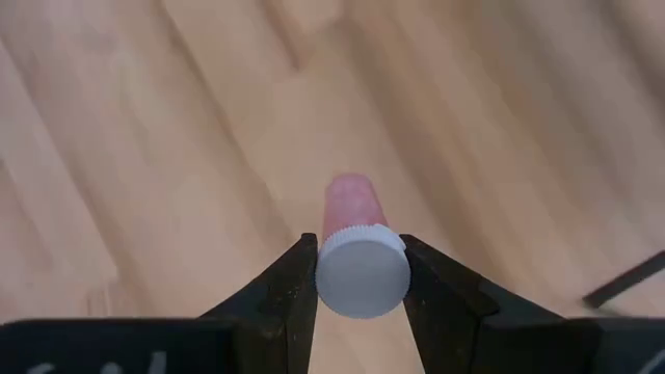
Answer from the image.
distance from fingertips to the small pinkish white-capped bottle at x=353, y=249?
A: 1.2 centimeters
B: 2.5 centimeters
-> B
